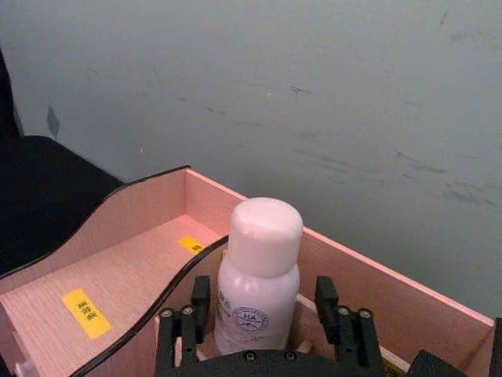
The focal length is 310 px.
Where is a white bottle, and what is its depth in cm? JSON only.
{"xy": [259, 275], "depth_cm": 14.7}
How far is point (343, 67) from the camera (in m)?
0.265
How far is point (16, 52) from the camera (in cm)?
70.2
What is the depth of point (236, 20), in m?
0.316
